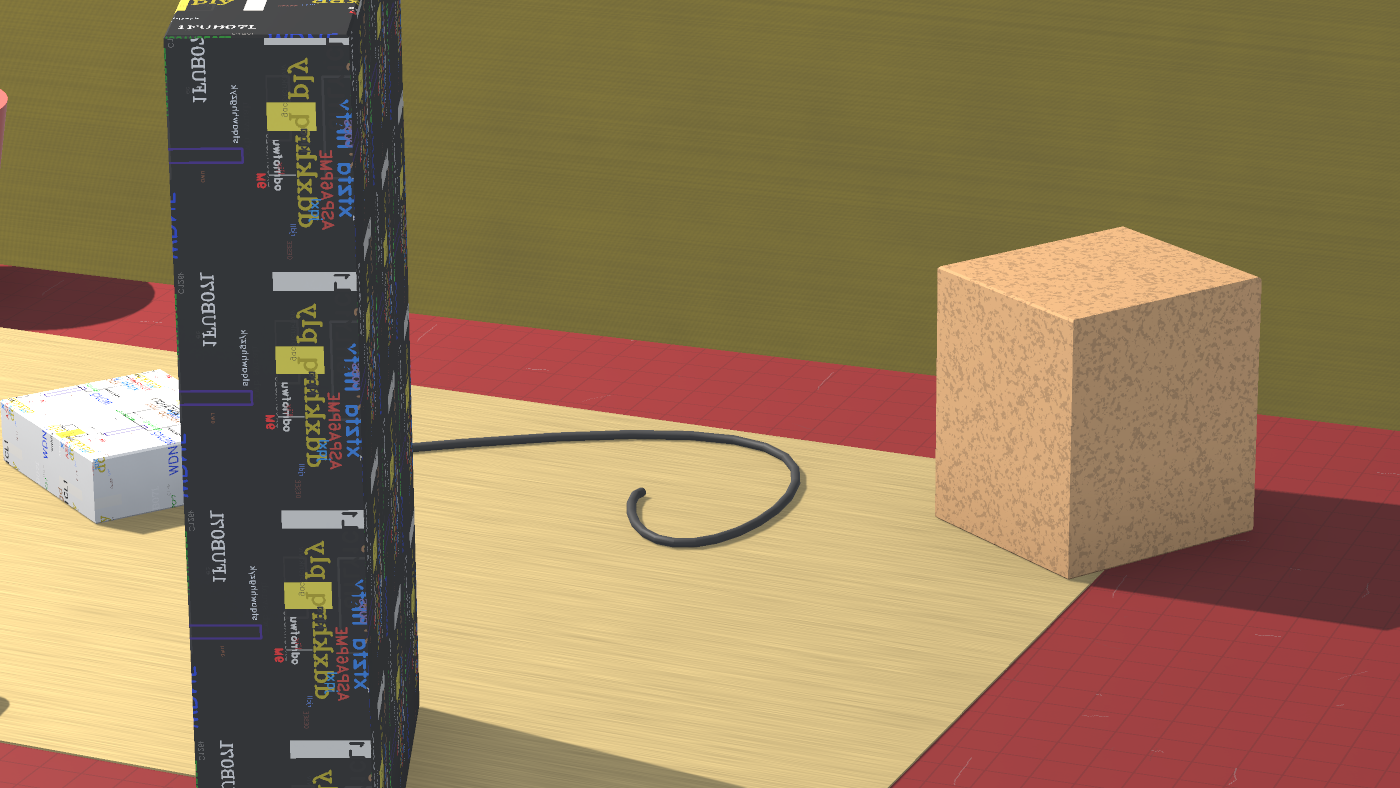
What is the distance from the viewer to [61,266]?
2.352 m

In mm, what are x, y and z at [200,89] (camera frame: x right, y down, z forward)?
(-141, -86, 1342)

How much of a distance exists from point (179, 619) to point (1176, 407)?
0.370 metres

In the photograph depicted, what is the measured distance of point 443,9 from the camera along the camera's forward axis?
223.0 cm

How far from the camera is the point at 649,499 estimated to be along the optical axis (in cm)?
180.9

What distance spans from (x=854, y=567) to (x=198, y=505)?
1.350 feet

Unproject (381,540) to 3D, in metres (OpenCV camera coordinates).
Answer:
(-0.097, 0.045, 1.450)

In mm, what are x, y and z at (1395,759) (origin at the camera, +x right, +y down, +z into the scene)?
(231, 121, 1571)

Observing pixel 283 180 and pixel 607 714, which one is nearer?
pixel 283 180

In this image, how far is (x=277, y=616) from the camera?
4.573ft

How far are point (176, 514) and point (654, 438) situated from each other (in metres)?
0.198

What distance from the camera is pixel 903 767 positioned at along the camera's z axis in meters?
1.566

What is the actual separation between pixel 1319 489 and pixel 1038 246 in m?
0.149

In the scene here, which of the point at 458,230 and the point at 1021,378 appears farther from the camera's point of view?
the point at 458,230

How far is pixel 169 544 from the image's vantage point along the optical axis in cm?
176.6

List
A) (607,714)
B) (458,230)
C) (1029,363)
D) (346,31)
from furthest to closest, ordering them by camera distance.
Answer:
(458,230), (1029,363), (607,714), (346,31)

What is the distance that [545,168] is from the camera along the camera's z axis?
223.6cm

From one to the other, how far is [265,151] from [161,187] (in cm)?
98.0

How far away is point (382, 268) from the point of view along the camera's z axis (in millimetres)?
1457

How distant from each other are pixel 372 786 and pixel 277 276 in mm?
162

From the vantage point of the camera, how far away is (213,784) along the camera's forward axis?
55.57 inches

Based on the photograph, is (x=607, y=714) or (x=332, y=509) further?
(x=607, y=714)

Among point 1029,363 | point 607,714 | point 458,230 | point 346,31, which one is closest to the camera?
point 346,31
